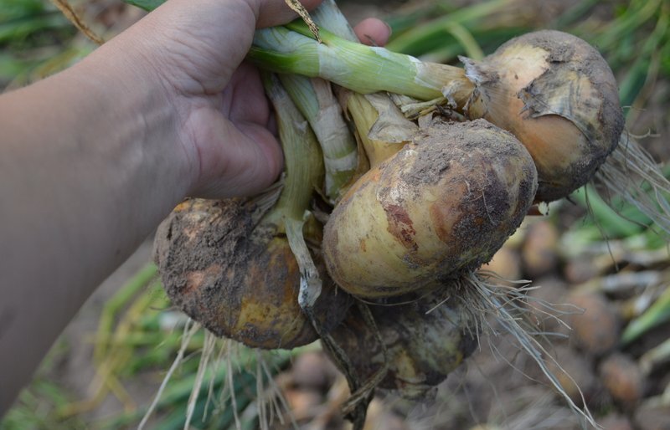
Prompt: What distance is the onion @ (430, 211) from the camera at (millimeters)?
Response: approximately 320 millimeters

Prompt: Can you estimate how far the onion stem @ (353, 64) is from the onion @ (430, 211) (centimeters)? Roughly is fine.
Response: approximately 8 centimeters

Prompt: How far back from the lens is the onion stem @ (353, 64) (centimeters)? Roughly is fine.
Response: approximately 37 centimeters

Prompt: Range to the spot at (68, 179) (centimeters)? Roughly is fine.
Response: approximately 28 centimeters

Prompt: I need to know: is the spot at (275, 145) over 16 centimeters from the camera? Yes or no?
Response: yes

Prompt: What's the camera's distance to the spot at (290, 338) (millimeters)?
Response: approximately 378 millimeters

